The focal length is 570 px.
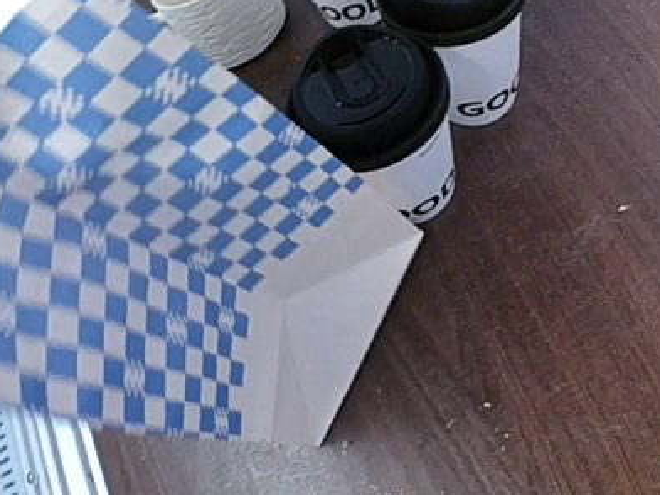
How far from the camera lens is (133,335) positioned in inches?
8.06

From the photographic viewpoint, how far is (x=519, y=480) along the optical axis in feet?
0.968

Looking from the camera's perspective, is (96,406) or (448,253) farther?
(448,253)

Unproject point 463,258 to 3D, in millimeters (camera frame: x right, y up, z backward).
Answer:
(85, -7, -357)

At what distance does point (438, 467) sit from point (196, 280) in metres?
0.183

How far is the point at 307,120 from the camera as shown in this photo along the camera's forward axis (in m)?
0.291

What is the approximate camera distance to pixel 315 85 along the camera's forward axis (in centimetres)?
29.5

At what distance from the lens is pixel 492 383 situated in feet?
1.056

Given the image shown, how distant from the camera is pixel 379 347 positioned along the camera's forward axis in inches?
13.92

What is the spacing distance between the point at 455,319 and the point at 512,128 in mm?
141

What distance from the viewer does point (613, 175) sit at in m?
0.341

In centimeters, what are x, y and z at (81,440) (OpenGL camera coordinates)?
(-19.7, -15.0, -40.4)

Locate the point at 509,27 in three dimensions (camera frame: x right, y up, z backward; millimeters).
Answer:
(102, 126, -300)

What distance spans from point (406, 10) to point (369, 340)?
196 millimetres

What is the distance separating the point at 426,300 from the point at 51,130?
256 millimetres

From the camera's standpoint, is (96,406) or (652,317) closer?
(96,406)

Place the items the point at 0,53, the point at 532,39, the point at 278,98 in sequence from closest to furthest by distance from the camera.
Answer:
the point at 0,53
the point at 532,39
the point at 278,98

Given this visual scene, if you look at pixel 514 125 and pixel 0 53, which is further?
pixel 514 125

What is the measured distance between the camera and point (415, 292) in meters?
0.360

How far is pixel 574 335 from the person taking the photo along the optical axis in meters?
0.315

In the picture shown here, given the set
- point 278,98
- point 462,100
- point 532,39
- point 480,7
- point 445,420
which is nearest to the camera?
point 480,7

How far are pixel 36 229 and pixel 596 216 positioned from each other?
12.34 inches

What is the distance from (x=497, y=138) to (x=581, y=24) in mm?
127
